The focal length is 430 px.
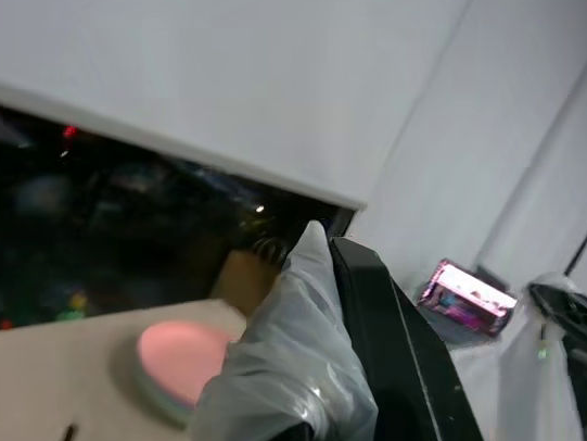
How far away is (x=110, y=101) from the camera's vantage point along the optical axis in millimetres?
703

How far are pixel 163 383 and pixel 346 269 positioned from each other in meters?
0.47

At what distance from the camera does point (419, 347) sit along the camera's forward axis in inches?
2.56

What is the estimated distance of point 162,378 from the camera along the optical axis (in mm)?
511

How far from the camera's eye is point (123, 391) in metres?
0.50

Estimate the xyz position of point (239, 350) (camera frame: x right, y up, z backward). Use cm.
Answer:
(-0.8, -2.0, -6.6)

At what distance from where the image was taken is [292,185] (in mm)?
1052

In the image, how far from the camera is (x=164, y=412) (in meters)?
0.49

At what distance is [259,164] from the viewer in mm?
958

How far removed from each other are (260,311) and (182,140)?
0.80m

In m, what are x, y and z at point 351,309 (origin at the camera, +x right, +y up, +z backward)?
(0.009, -0.014, -0.070)

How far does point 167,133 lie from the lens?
2.627ft

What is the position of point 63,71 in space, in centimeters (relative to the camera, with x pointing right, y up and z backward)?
(-34.9, 22.7, -63.5)

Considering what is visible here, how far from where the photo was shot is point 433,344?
0.217 feet
